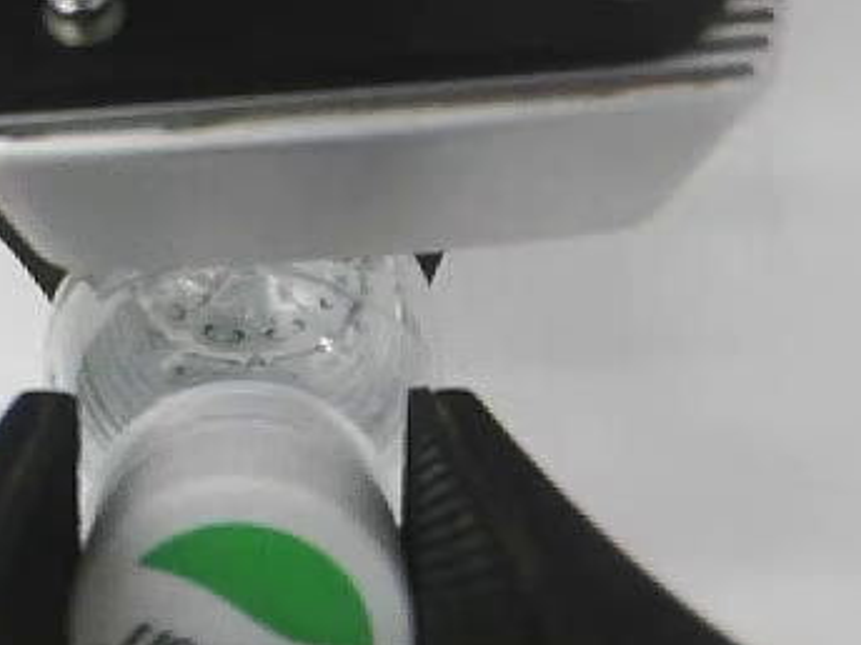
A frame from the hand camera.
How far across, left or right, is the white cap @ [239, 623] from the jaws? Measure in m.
Left 0.001 metres
